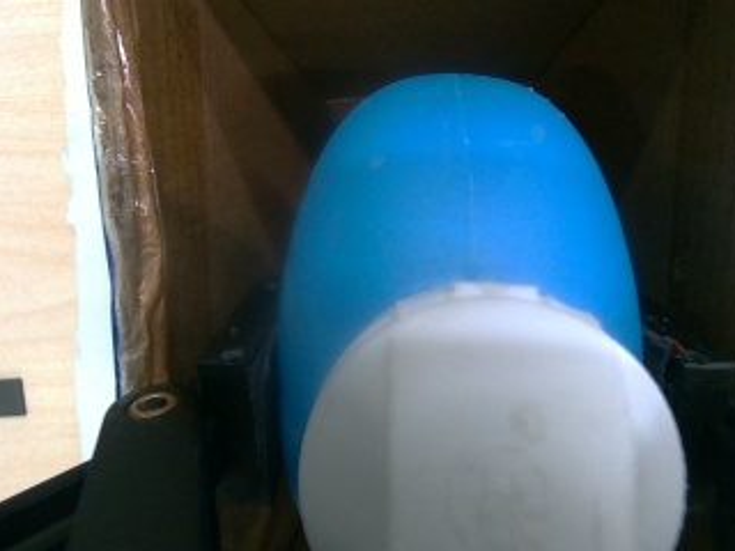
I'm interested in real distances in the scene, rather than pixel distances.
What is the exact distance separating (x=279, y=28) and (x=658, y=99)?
0.096m

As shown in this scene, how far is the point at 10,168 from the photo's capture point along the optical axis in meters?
0.271

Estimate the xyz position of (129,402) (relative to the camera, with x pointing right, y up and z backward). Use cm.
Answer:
(-3.2, -1.8, -7.0)

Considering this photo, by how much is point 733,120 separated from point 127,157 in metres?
0.094

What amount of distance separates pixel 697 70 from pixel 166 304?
10.1 cm

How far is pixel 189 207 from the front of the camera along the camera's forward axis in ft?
0.302

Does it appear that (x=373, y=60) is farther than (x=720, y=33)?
Yes

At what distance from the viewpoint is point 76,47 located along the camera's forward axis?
24.6cm

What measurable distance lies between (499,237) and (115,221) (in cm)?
5.7

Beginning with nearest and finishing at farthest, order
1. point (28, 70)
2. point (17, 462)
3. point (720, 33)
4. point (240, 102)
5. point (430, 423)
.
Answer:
point (430, 423) < point (720, 33) < point (240, 102) < point (28, 70) < point (17, 462)

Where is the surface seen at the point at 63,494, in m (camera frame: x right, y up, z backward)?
(-0.041, -0.030, -0.069)

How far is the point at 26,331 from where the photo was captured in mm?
279

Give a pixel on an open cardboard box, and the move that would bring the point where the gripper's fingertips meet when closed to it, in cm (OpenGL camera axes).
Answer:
(189, 173), offset (-4.7, 2.6, 2.0)

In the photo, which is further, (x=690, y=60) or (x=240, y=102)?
(x=240, y=102)

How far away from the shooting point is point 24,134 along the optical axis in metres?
0.268

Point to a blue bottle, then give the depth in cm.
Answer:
(460, 196), 7.3 cm

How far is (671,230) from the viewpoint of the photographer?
84mm

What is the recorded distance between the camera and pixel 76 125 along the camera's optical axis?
24.9 cm

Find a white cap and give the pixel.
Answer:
(494, 423)

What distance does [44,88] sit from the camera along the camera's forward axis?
26.4 centimetres
